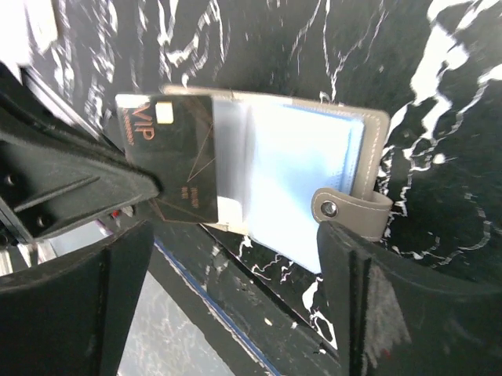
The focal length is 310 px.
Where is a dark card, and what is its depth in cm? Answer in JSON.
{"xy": [168, 133], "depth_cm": 17.6}
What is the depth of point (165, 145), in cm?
18.0
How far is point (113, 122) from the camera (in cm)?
35.6
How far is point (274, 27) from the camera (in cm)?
18.3
